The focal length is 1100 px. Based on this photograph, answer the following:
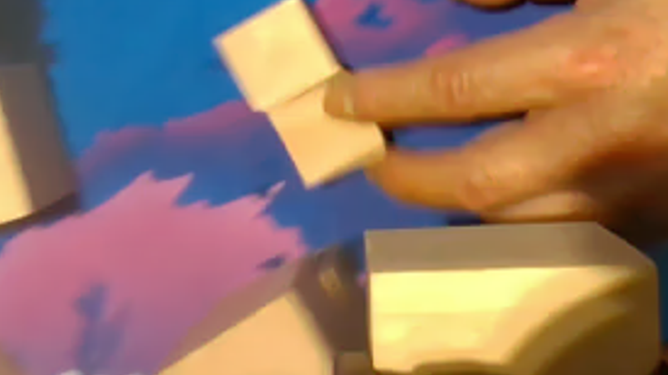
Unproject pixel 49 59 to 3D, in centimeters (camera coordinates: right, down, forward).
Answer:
(-10.2, -4.6, 39.3)

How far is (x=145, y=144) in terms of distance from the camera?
15.57 inches

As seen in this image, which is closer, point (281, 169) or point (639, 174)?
point (639, 174)

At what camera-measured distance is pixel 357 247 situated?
0.40 metres

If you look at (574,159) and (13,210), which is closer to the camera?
(574,159)

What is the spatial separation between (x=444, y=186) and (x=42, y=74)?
15.9cm

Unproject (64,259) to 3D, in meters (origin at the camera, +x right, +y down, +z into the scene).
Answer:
(-0.098, 0.026, 0.404)

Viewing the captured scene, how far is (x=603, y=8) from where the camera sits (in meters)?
0.28

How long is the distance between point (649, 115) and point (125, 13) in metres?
0.19

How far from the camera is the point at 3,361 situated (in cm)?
40.3

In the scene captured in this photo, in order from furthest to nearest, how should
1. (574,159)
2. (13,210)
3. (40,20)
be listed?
(40,20) > (13,210) > (574,159)

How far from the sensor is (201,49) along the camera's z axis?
389mm

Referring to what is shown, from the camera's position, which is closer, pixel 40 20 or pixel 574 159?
pixel 574 159

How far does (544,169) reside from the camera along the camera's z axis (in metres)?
0.30

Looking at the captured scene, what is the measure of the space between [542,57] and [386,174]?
8.2 centimetres

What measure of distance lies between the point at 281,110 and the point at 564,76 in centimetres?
11.0

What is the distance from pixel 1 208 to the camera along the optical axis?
0.35m

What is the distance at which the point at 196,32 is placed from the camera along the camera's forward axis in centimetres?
38.8

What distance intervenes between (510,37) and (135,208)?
16.5 centimetres

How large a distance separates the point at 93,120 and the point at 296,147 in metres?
0.08

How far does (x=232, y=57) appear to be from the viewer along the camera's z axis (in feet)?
1.18

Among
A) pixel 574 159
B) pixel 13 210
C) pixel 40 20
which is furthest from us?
pixel 40 20

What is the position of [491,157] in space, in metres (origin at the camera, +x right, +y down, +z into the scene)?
(0.044, -0.009, 0.306)
